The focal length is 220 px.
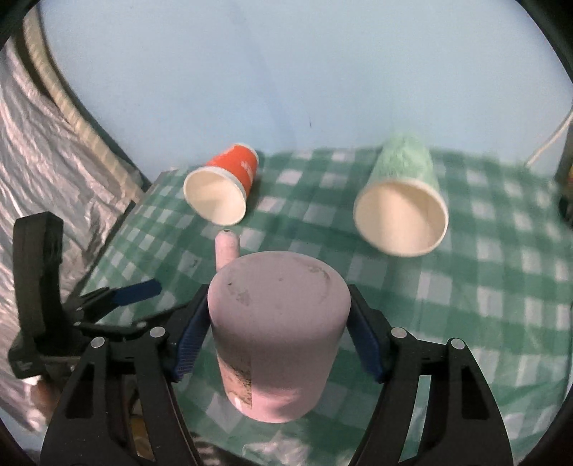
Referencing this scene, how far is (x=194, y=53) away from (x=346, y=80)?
0.764 feet

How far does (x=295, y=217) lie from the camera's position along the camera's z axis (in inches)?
10.37

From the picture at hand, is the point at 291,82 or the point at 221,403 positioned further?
the point at 291,82

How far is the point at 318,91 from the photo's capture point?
0.255 m

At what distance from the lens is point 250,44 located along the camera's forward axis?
8.52 inches

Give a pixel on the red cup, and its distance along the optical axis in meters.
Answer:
(222, 186), 0.292 meters

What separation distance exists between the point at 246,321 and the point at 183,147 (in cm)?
45.8

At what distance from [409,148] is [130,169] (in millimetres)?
679

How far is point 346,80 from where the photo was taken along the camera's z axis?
0.742ft

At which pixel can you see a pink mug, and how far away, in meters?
[275,333], 0.077 meters

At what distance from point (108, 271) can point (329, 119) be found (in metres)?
0.475

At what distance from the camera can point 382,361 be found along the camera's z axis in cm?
6.1

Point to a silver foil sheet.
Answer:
(42,179)

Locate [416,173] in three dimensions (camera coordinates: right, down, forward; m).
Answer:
(0.106, -0.046, 0.141)

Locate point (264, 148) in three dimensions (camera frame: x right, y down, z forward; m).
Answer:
(-0.025, -0.150, 0.370)

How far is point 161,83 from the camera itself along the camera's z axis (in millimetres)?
298

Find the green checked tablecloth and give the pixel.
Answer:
[484, 286]

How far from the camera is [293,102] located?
0.281 m

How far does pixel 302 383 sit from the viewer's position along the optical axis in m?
0.087

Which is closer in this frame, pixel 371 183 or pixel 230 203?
pixel 371 183
